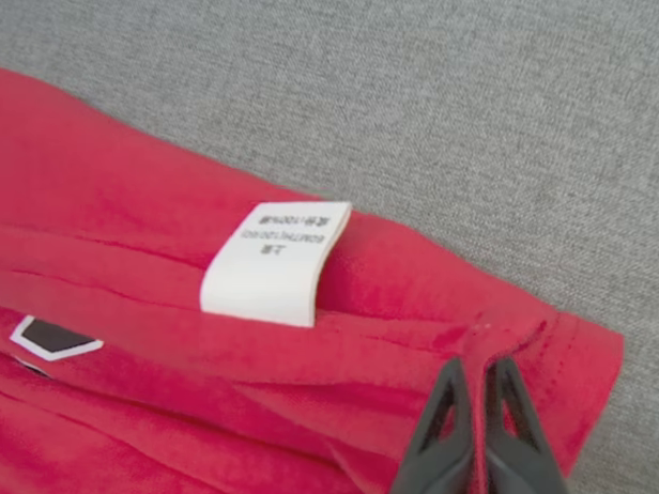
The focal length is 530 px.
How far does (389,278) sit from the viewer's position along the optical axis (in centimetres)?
13.4

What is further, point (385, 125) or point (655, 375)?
point (385, 125)

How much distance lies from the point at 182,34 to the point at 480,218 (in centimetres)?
11.0

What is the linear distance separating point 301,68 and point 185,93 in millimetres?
37

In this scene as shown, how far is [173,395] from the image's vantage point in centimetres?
16.1

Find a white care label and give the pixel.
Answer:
(274, 261)

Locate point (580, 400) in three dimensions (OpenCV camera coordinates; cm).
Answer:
(5.7, 3.5, 11.1)

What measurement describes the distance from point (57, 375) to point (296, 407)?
0.083m

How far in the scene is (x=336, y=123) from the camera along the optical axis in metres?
0.159

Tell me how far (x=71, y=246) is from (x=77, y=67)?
6.3 cm

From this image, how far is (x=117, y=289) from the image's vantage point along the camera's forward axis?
160 mm

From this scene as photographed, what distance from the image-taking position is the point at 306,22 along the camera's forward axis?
0.560ft

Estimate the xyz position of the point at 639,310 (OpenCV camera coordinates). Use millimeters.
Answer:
(77, 15, 119)

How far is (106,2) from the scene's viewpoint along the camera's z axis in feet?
0.659

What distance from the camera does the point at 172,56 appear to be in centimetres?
18.6

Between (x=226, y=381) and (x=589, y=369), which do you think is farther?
(x=226, y=381)

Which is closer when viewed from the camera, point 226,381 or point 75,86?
point 226,381

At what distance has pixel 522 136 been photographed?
5.46 inches
